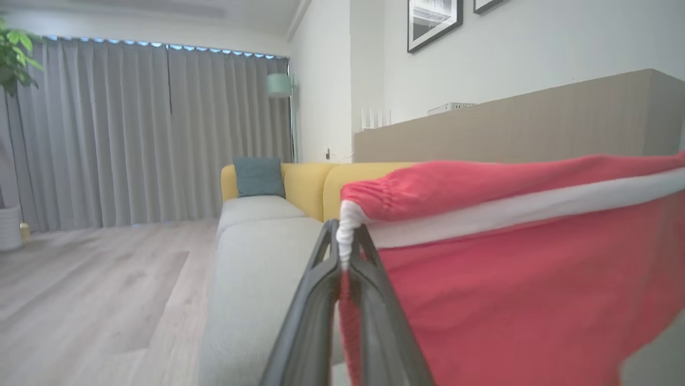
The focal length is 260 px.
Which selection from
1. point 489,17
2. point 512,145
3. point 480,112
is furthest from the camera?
point 489,17

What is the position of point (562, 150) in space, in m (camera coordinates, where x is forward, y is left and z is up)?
(0.698, -0.603, 0.146)

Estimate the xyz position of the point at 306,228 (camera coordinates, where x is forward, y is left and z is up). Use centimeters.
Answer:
(124.4, 16.9, -11.7)

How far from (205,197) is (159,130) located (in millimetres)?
926

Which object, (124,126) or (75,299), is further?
(124,126)

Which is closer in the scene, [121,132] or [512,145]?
[512,145]

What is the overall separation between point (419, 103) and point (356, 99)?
0.481 m

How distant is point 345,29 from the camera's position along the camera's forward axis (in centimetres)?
185.9

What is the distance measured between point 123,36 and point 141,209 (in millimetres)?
1924

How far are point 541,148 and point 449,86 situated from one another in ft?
2.575

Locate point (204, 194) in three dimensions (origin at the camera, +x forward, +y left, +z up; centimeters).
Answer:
(330.5, 174.8, 11.4)

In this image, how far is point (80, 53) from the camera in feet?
8.622

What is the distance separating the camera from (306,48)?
276.6 centimetres

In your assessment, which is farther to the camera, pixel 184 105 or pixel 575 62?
pixel 184 105

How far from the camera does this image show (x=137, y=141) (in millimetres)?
2949

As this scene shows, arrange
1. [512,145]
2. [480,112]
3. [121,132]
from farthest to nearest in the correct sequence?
[121,132] > [480,112] > [512,145]

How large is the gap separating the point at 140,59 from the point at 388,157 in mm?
3193

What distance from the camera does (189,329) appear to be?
3.537 ft

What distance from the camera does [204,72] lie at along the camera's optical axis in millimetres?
3140

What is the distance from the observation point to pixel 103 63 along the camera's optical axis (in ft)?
8.911

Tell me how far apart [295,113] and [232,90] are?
0.828m

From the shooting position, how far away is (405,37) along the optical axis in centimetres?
168.0

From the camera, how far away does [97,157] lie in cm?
279.4
